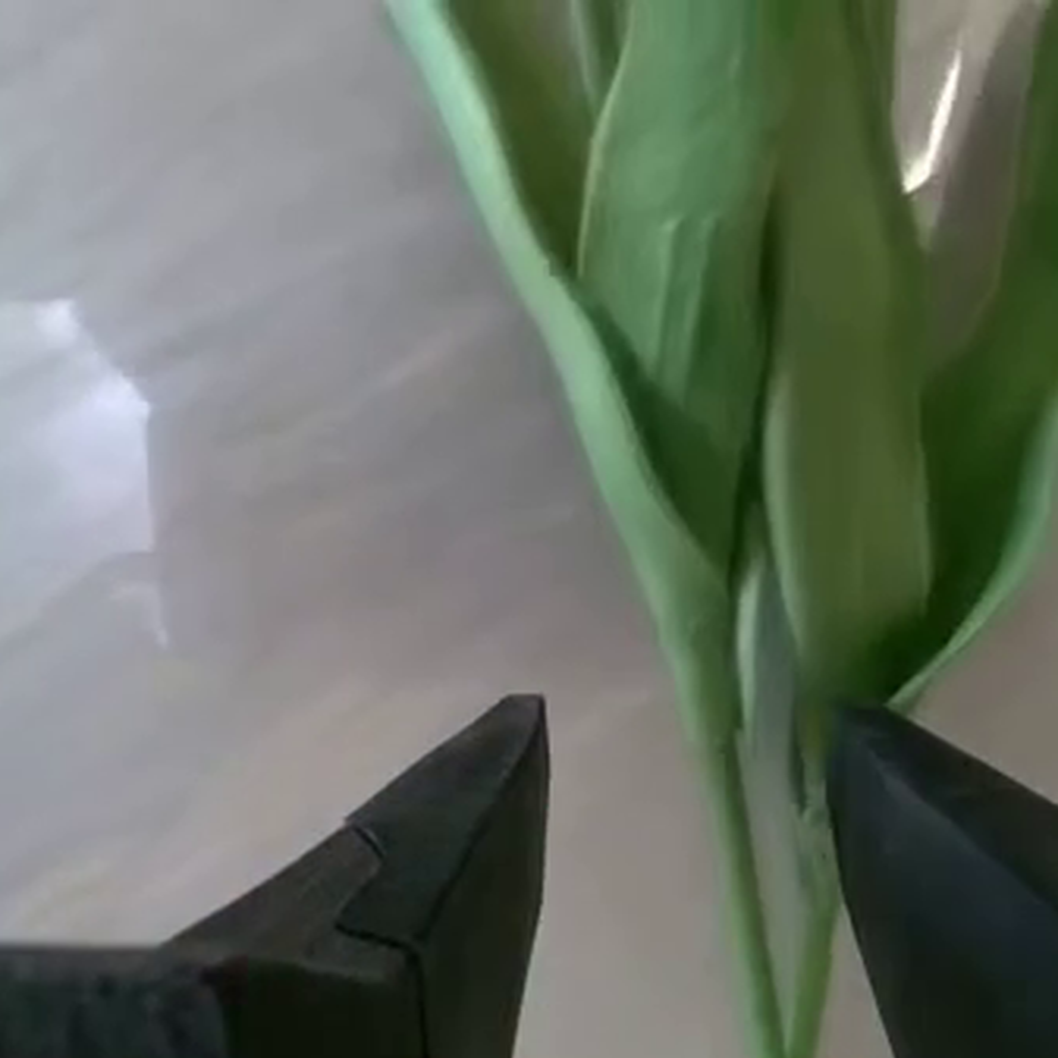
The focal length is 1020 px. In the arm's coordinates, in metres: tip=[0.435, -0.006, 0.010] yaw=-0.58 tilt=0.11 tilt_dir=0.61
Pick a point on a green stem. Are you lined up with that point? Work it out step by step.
Green stem: at (751, 918)
Spot straight below the gripper: (695, 734)
Error right in the picture ≈ 0.009 m
Error up in the picture ≈ -0.028 m
Picture right, in the arm's axes = (cos(yaw), sin(yaw)) = (cos(-0.58), sin(-0.58)) = (0.836, -0.548)
Picture up, in the arm's axes = (-sin(yaw), cos(yaw)) = (0.548, 0.836)
Move = error right × picture right + error up × picture up = 0.009 × (0.836, -0.548) + (-0.028) × (0.548, 0.836) = (-0.008, -0.028) m
Target = tip + move = (0.435, -0.006) + (-0.008, -0.028) = (0.427, -0.034) m
Distance to move = √((-0.008)² + (-0.028)²) = 0.029 m
Lined up (within 0.02 m)? 0.029 ≥ 0.02, so no
